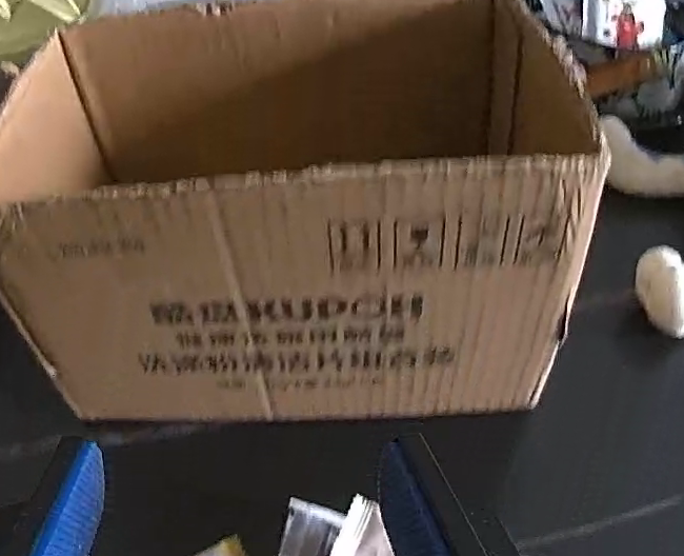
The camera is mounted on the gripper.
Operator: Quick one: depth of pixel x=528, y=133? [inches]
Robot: about 11.4 in
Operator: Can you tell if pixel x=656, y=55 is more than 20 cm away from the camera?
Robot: yes
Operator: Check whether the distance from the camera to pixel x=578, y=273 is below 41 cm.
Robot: yes
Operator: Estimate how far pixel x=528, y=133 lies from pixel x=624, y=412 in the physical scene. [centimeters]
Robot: about 14.4 cm
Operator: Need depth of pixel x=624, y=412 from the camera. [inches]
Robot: about 11.8 in
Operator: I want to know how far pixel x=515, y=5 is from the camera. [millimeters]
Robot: about 280 mm
